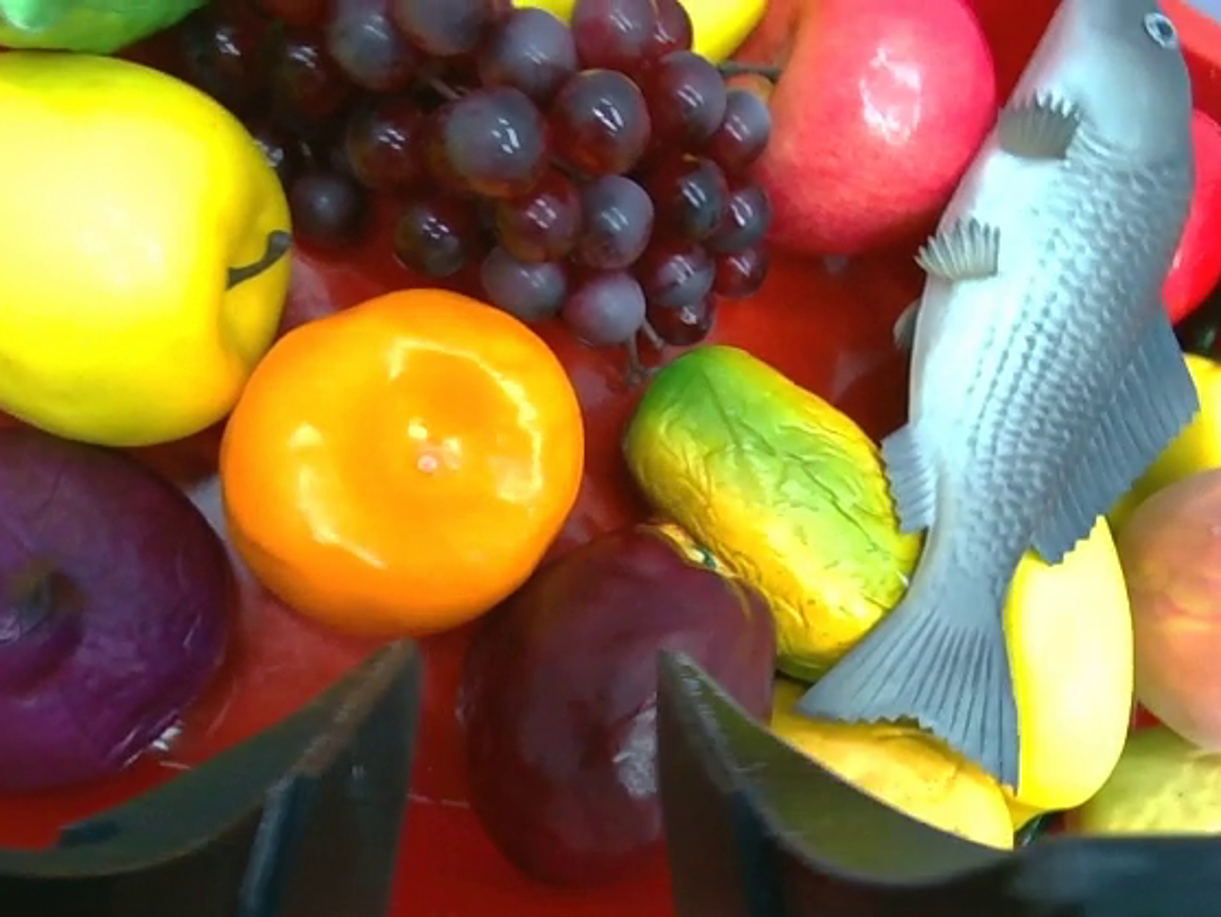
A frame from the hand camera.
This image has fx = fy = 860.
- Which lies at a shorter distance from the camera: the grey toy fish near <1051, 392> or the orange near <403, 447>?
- The orange is nearer.
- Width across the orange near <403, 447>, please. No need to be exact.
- That'd be about 72 mm.
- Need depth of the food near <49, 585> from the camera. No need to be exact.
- 160 mm, roughly.
